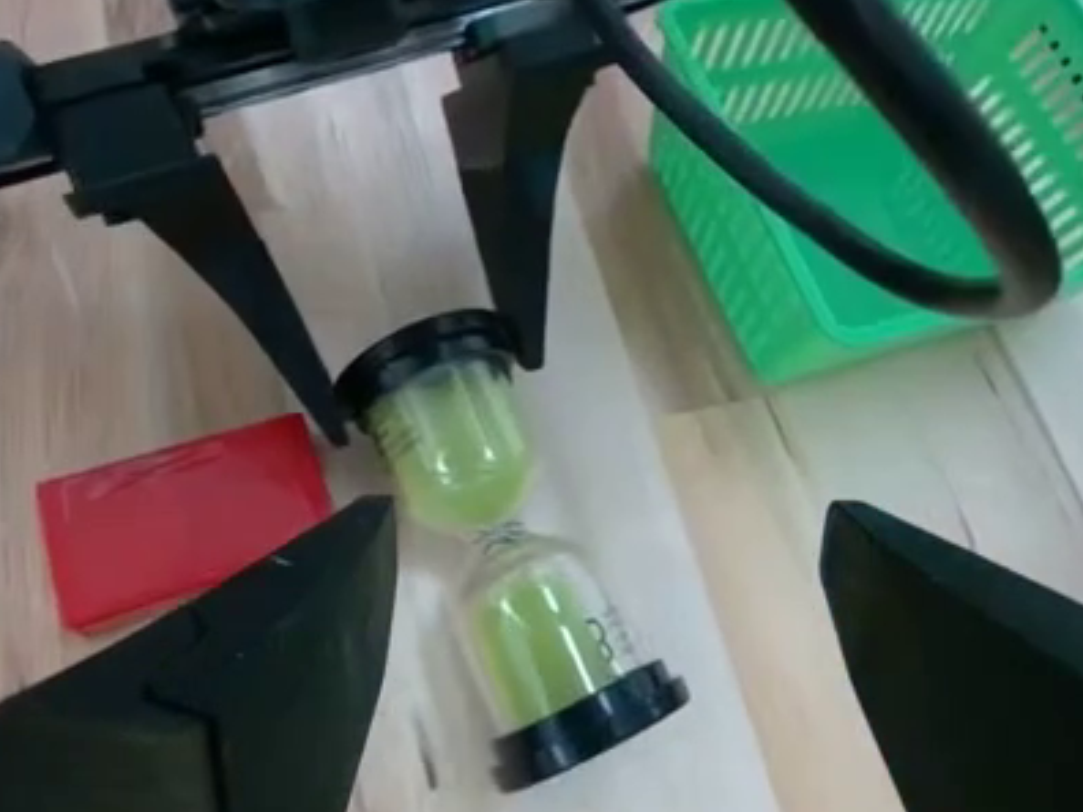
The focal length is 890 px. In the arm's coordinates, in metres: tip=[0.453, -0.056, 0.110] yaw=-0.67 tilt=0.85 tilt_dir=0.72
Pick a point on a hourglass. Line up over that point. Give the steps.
Hourglass: at (504, 570)
Where the gripper would land: (486, 670)
Offset right in the picture ≈ 0.003 m
Offset up in the picture ≈ 0.023 m
Picture right, in the arm's axes = (cos(yaw), sin(yaw)) = (cos(-0.67), sin(-0.67)) = (0.784, -0.621)
Picture up, in the arm's axes = (-sin(yaw), cos(yaw)) = (0.621, 0.784)
Move = offset right × picture right + offset up × picture up = 0.003 × (0.784, -0.621) + 0.023 × (0.621, 0.784) = (0.017, 0.016) m
Target = tip + move = (0.453, -0.056) + (0.017, 0.016) = (0.470, -0.040) m
Length of the move = √(0.017² + 0.016²) = 0.023 m
Lined up before moving (within 0.02 m)? 0.023 ≥ 0.02, so no
